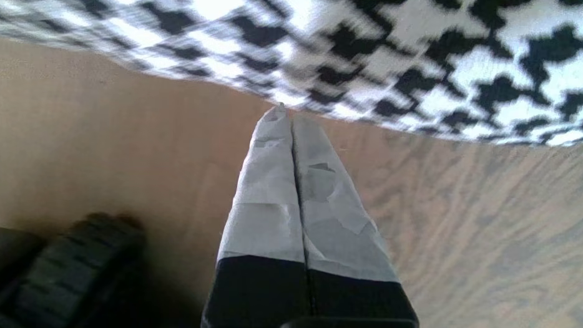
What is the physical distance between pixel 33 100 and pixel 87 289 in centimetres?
19.5

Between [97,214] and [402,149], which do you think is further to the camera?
[97,214]

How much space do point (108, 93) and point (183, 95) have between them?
7.9 centimetres

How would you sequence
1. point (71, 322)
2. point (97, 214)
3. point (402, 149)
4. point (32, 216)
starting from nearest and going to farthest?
point (402, 149), point (71, 322), point (97, 214), point (32, 216)

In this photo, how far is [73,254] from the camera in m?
0.352

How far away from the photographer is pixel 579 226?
0.928 feet

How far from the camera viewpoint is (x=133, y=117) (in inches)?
13.75

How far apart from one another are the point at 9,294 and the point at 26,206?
19.5 centimetres

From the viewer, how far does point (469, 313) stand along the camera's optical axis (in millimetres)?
360

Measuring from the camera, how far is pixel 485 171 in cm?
28.0

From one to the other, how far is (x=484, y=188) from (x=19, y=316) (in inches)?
15.15

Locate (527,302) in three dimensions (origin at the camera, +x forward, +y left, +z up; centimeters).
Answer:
(33.3, -18.0, -10.6)

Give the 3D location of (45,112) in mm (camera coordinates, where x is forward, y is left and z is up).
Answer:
(384, 249, 52)

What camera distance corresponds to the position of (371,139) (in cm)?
29.2

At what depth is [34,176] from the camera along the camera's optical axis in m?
0.456

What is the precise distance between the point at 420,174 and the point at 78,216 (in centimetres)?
39.6

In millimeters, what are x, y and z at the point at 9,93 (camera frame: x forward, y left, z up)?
(386, 290, 72)

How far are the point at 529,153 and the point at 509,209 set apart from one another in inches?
1.73

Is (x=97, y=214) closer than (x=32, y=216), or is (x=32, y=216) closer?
(x=97, y=214)

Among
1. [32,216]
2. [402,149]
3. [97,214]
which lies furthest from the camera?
[32,216]

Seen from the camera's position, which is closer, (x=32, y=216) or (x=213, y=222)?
(x=213, y=222)

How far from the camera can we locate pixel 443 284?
34.9 centimetres

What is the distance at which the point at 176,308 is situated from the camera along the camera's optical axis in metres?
0.508
